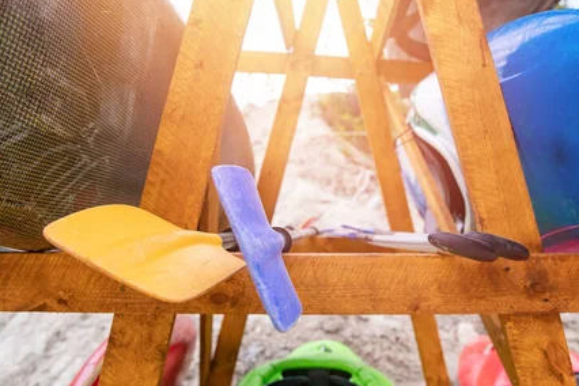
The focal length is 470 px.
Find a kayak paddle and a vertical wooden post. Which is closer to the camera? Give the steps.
Kayak paddle: at (144, 252), depth ≈ 100.2 cm
Vertical wooden post: at (290, 101), depth ≈ 230.1 cm
Comparison: 100.2 < 230.1
Closer to the camera: kayak paddle
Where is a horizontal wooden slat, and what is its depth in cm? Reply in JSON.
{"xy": [332, 67], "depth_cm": 252.4}
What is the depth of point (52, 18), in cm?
116.6
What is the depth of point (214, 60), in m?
1.235
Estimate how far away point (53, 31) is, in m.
1.171
